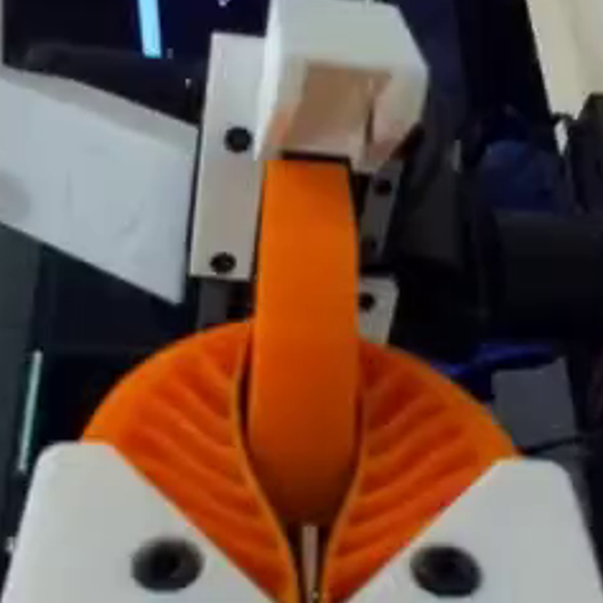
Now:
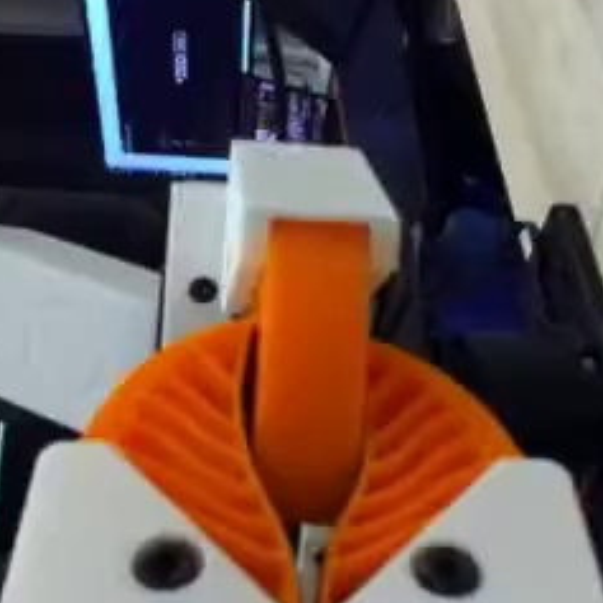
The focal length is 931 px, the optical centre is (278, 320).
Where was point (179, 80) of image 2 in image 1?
[222, 1]
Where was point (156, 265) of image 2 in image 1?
[194, 119]
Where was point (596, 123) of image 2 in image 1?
out of view
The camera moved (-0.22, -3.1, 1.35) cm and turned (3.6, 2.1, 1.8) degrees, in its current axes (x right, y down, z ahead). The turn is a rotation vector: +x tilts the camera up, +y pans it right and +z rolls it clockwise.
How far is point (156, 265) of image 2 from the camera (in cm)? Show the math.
Same point in image 1: (194, 119)
Lens distortion: small
Without the rotation = (194, 119) rotated by (-3.6, -2.1, -1.8) degrees = (155, 182)
Shift in y = 182 - 265 = -83 px
Pixels from centre = 182 - 320 = -138 px
Depth = (focal length · move down - pixels from centre · move ahead) / shift = (931 · (-3.1) - (-138) · 1.35) / (-83) = (-2886.1 - (-186.3)) / (-83) = -2699.8 / (-83) = 32.5 cm
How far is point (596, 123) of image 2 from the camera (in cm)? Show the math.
Same point in image 1: out of view, so can't triangulate
Depth by eye ≈ 45.5 cm
